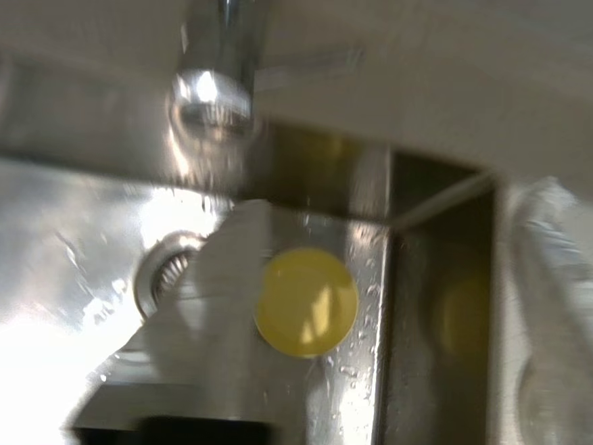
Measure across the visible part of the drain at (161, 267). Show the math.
True span ≈ 9.6 cm
Edge pixels: (137, 304), (186, 232)
Span in the image = √((186 - 137)² + (304 - 232)²) = 87 px
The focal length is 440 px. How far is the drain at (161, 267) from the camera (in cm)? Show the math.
Depth = focal length × true span / span in the image = 440 × 9.6 / 87 = 48.6 cm
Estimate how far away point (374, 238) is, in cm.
57.5
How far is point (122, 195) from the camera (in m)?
0.494
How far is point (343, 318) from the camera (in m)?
0.524
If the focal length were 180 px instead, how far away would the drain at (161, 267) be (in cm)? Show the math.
Depth = focal length × true span / span in the image = 180 × 9.6 / 87 = 19.9 cm
